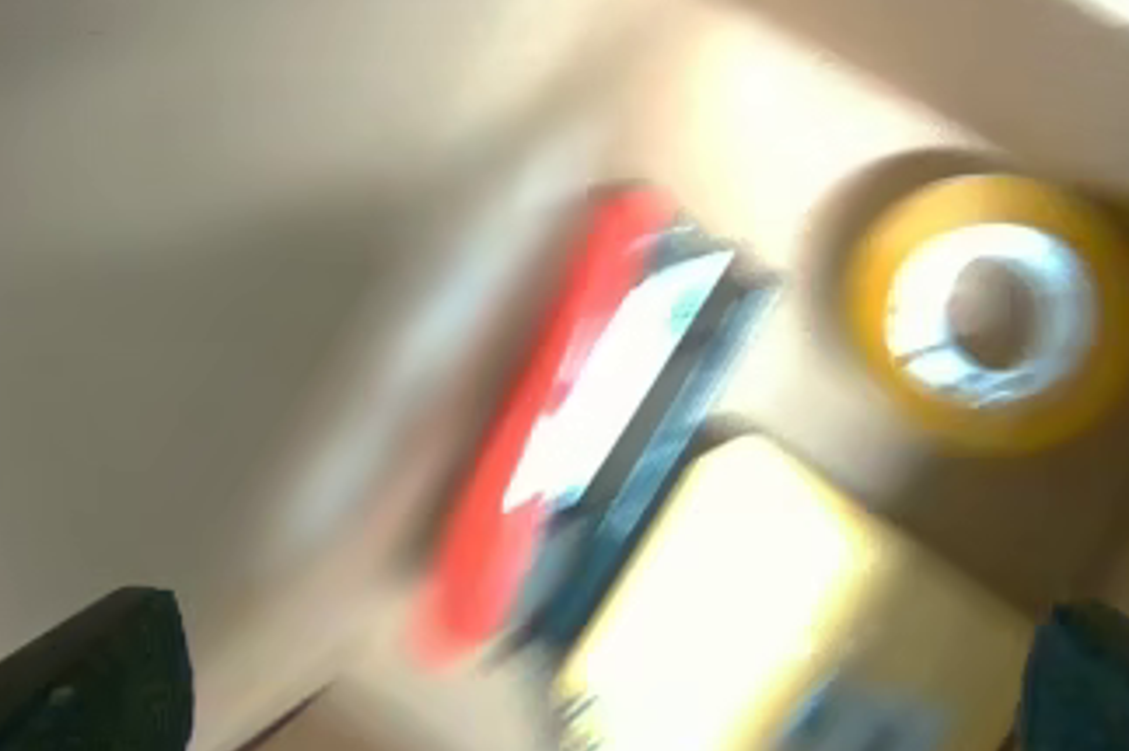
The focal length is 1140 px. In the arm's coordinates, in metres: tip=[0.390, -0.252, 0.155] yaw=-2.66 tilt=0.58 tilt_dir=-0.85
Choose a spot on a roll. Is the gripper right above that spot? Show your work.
Roll: at (990, 309)
Going straight down, the gripper lands at: (699, 483)
Error right in the picture ≈ 0.062 m
Error up in the picture ≈ 0.037 m
Picture right, in the arm's axes = (cos(yaw), sin(yaw)) = (cos(-2.66), sin(-2.66)) = (-0.886, -0.463)
Picture up, in the arm's axes = (-sin(yaw), cos(yaw)) = (0.463, -0.886)
Move = error right × picture right + error up × picture up = 0.062 × (-0.886, -0.463) + 0.037 × (0.463, -0.886) = (-0.038, -0.061) m
Target = tip + move = (0.390, -0.252) + (-0.038, -0.061) = (0.352, -0.313) m
Length of the move = √((-0.038)² + (-0.061)²) = 0.072 m
Lined up (within 0.02 m)? 0.072 ≥ 0.02, so no
